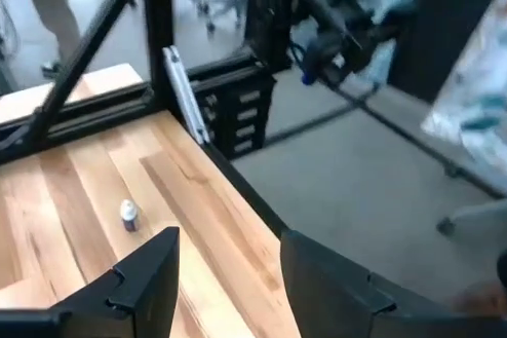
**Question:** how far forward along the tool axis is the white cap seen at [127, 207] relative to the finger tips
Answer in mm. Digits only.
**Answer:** 261

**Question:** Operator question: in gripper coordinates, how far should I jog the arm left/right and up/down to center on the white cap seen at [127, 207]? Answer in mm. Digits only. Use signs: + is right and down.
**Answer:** -104, 98

